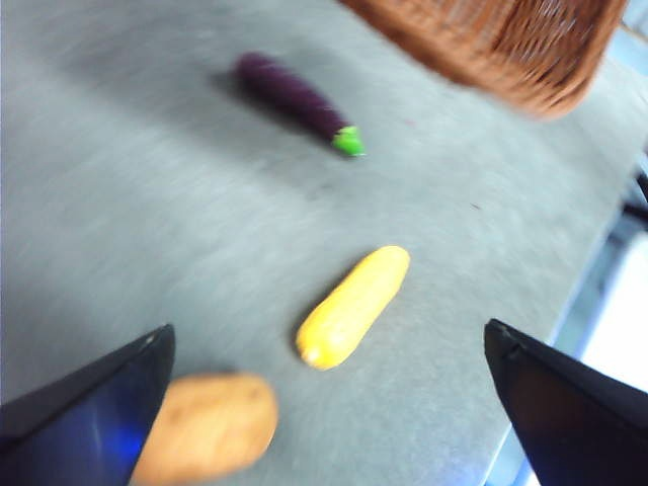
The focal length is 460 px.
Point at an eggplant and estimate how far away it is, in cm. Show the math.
Position in the image: (261, 75)
Endpoints: (239, 60), (360, 141)
Size in pixels = √((360 - 239)² + (141 - 60)²) = 146 px
Real size ≈ 16.0 cm
Depth = focal length · real size / size in pixels = 460 · 16.0 / 146 = 50.4 cm
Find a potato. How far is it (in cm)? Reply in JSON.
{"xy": [215, 425], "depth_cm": 26.1}
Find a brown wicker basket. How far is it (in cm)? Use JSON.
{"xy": [532, 53], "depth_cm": 32.1}
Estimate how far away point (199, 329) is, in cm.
35.0
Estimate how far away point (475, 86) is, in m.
0.281
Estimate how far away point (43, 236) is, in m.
0.362
